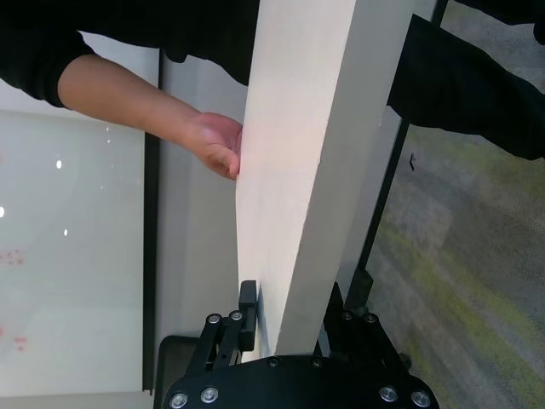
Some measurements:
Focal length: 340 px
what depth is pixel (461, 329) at 104.8 cm
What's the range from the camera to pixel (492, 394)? 92.6 cm
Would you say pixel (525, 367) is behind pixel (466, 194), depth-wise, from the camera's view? no
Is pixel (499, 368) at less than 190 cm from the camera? yes
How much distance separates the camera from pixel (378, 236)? 157.0 cm
